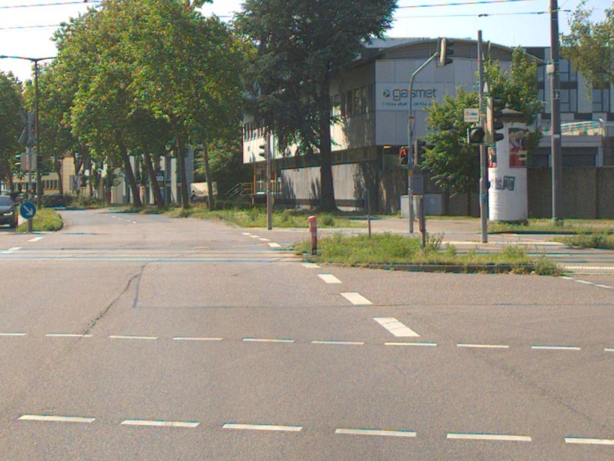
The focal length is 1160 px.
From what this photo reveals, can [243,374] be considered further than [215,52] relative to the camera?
No

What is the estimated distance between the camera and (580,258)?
23079mm

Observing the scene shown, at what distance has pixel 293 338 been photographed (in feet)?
38.0

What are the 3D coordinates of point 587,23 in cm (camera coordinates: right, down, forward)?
(1167, -820, 4829)

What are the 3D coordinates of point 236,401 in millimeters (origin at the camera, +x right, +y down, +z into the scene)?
(-498, 1148, 8207)

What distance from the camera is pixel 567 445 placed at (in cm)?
694

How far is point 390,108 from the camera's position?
219 ft

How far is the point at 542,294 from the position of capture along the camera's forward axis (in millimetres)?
16085

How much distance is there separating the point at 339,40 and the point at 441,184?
12178 mm

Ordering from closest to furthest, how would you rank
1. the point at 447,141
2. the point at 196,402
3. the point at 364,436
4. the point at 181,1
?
1. the point at 364,436
2. the point at 196,402
3. the point at 447,141
4. the point at 181,1

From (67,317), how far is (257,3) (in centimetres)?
5509

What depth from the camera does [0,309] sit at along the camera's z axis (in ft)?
47.2

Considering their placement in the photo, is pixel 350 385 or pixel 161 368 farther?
pixel 161 368

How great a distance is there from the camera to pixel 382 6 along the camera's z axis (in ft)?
212

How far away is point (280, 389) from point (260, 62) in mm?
56559

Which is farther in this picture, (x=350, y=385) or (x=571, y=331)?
(x=571, y=331)

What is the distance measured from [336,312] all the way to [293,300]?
1714 millimetres

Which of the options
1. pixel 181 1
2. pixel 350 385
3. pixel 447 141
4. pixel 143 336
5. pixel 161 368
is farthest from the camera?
pixel 181 1

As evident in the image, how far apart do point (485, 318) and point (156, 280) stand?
6.72m

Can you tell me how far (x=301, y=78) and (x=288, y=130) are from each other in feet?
9.58

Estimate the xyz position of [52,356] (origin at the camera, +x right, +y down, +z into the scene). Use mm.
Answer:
(-2301, 1085, 10456)

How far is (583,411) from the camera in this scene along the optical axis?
791cm

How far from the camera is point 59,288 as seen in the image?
17.1 metres
